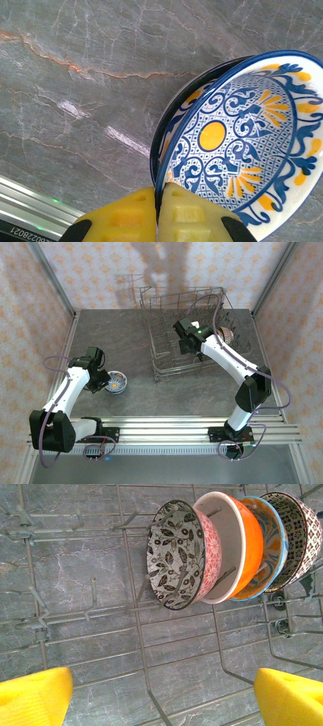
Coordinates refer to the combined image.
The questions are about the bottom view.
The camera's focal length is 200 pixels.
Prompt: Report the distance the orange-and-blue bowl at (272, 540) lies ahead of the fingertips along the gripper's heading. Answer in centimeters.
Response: 15.1 centimeters

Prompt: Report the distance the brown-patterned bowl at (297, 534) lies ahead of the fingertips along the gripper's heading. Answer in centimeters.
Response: 14.1 centimeters

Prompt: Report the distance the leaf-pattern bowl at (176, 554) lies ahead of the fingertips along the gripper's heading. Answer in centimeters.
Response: 20.3 centimeters

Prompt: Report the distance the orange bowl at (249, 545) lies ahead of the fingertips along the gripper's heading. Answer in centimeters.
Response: 10.6 centimeters

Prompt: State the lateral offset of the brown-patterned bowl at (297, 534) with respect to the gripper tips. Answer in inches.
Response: right 5.3 inches

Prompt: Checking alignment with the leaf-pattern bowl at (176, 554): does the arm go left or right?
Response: right

